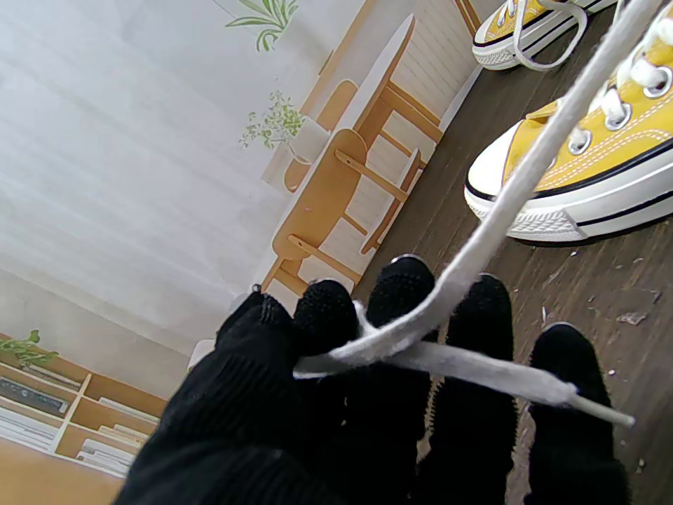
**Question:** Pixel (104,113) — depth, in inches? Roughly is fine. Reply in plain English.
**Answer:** Measured from the camera, pixel (104,113) is 16 inches away.

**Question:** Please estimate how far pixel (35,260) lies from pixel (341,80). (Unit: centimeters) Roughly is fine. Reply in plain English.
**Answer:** The segment joining pixel (35,260) and pixel (341,80) has a length of 38 centimeters.

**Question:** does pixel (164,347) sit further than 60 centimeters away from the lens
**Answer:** No

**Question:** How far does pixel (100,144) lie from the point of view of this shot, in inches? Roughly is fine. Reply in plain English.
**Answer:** Pixel (100,144) is at a depth of 16 inches.

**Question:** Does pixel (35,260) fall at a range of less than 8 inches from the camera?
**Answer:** No

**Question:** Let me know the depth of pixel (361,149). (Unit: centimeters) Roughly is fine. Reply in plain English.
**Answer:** The camera is separated from pixel (361,149) by 45 centimeters.

